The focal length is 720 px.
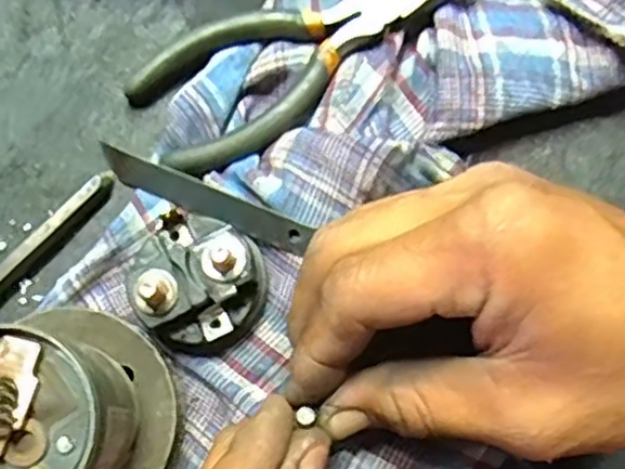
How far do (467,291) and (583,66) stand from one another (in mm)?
125

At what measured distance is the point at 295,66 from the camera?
0.269m

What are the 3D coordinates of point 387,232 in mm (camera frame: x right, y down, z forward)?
(21, -1, 209)

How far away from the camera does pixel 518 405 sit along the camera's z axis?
0.638ft

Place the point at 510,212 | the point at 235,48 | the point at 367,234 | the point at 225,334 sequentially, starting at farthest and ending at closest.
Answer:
the point at 235,48
the point at 225,334
the point at 367,234
the point at 510,212

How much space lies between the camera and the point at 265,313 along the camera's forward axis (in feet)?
0.854

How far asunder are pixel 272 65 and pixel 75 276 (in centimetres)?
10.6

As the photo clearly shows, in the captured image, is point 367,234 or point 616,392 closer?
point 616,392

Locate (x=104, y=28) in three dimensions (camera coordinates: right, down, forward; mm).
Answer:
(-82, -81, 282)

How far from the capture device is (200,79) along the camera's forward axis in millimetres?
269

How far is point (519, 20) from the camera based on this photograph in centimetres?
27.4

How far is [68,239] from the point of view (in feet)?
0.886

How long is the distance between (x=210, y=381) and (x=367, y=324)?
0.078 metres

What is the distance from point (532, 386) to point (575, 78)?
127 mm

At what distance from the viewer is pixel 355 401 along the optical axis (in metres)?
0.220

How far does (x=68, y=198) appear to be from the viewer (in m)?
0.266

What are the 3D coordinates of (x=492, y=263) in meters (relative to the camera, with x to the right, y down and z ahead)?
(0.044, 0.007, 0.181)

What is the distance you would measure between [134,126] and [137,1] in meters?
0.051

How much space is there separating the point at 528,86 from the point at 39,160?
0.604 ft

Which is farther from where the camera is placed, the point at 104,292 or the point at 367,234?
the point at 104,292

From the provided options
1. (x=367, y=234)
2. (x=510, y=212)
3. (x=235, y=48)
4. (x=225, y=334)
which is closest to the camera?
(x=510, y=212)

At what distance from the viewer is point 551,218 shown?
18.3 centimetres

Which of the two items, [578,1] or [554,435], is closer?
[554,435]
